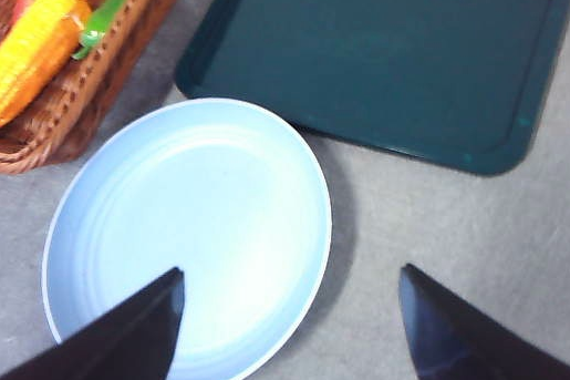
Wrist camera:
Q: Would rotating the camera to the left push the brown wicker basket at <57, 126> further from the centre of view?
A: no
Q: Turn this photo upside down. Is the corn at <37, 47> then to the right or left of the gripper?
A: right
